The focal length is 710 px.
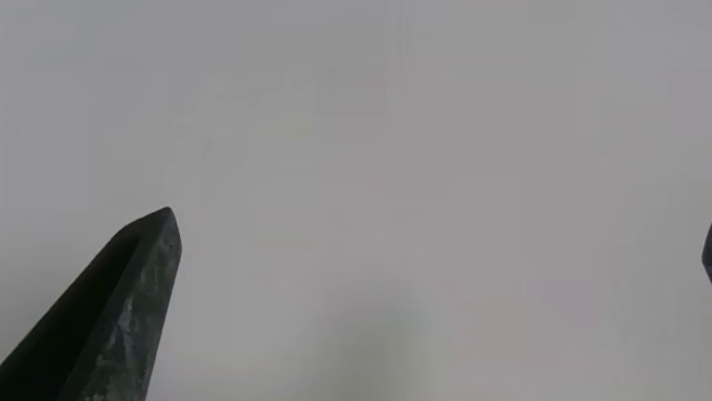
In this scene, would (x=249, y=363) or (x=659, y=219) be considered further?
(x=659, y=219)

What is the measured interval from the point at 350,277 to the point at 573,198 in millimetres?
90

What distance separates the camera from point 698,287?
245 millimetres

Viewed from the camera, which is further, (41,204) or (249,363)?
(41,204)

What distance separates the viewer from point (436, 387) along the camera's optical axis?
0.755ft

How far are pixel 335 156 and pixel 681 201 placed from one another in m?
0.133

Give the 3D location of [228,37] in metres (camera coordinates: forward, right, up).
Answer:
(0.313, -0.054, 0.069)

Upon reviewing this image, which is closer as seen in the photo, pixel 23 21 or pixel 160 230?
pixel 160 230

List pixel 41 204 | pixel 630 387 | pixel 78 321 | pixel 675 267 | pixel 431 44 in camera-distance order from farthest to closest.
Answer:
pixel 431 44 → pixel 41 204 → pixel 675 267 → pixel 630 387 → pixel 78 321

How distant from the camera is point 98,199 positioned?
10.76 inches

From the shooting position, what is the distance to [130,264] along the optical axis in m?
0.104

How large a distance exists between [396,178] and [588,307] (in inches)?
3.36

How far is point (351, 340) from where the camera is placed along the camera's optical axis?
0.788ft

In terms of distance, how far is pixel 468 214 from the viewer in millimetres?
263

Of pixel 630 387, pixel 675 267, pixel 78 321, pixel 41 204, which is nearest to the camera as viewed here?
pixel 78 321

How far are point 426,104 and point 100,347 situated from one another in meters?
0.219

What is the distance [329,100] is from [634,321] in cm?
14.6

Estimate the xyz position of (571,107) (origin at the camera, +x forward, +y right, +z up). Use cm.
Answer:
(28.8, 8.8, 3.8)

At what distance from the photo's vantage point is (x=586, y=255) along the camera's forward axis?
253 millimetres

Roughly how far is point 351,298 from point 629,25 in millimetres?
174

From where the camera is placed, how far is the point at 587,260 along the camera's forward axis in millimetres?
252

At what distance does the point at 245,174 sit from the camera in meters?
0.277

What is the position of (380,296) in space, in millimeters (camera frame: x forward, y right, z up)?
(248, 9, -34)
